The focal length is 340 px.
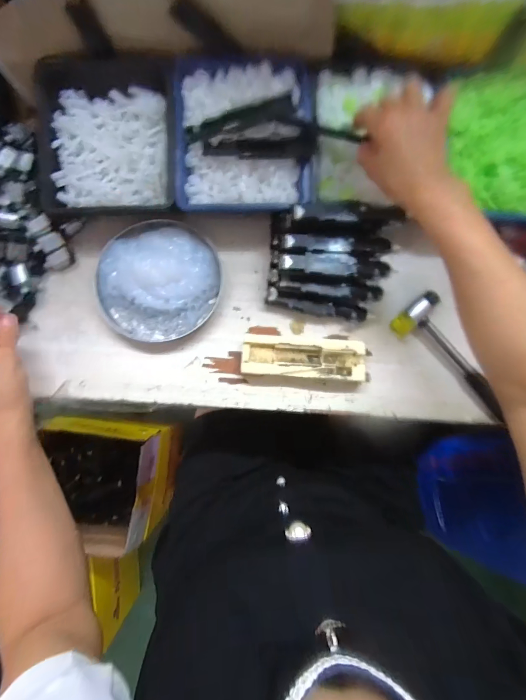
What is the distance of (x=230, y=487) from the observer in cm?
45.8

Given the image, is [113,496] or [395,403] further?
[113,496]

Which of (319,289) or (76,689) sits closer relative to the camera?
(76,689)

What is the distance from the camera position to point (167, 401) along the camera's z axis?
0.39 metres

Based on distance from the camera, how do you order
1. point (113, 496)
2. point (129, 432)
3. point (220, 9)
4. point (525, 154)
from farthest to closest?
1. point (113, 496)
2. point (129, 432)
3. point (525, 154)
4. point (220, 9)

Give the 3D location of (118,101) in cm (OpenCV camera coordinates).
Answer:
(-16.5, -28.3, 38.4)

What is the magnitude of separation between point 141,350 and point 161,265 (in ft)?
0.33

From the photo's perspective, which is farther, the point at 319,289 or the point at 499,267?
the point at 319,289

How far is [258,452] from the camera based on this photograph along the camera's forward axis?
0.48m

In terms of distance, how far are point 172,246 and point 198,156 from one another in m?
0.10

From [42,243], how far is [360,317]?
1.232ft

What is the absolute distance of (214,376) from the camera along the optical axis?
39.6 cm

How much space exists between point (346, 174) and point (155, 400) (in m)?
0.34

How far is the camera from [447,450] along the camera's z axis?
80.9 cm

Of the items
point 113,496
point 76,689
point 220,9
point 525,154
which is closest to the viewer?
point 76,689

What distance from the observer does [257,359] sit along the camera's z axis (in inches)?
15.23

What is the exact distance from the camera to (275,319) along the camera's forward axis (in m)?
0.41

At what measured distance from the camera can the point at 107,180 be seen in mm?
383

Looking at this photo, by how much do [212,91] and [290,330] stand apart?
0.28 metres

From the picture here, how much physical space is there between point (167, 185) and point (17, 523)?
1.213 feet

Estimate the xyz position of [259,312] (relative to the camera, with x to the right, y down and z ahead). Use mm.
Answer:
(-4, -45, 410)

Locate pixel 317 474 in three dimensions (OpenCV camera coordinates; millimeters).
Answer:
(76, 175, 473)

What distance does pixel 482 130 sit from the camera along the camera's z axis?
38.5 centimetres
